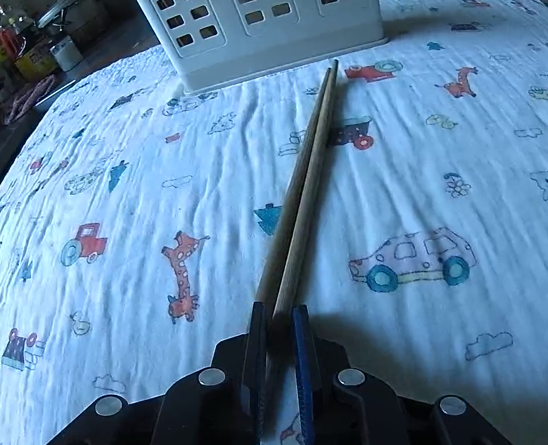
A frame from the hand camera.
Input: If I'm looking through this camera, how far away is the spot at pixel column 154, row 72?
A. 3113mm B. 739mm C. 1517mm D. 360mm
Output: D.
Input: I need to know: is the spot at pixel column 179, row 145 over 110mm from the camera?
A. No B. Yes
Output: B.
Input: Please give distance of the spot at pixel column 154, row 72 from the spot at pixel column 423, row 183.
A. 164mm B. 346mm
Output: B.
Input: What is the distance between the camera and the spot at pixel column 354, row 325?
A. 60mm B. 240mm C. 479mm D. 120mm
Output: D.
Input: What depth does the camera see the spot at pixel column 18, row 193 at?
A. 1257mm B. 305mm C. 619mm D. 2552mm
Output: B.
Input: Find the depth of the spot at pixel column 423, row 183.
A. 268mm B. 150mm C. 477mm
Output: B.
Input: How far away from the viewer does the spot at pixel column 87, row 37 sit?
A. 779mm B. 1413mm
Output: A.
